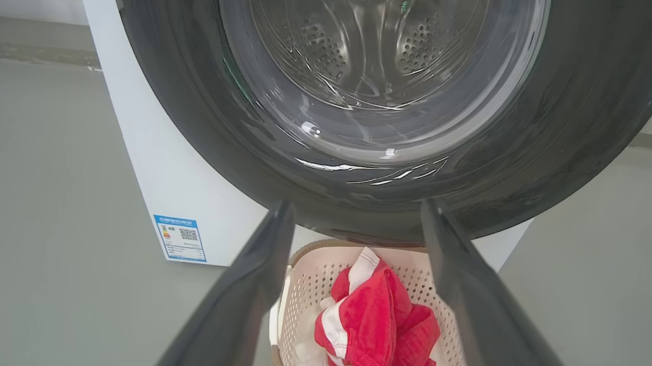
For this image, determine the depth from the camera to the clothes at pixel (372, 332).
~44.4 centimetres
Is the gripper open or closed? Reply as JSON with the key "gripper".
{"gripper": "open"}
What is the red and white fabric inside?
It is inside a pale basket with small holes.
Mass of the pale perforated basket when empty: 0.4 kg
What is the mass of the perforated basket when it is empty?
The empty basket has a mass of 0.4 kg.
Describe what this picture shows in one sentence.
A gripper's two dark fingers point towards a front-loading washing machine, with a pale perforated basket holding red and white fabric on the grey floor below it.
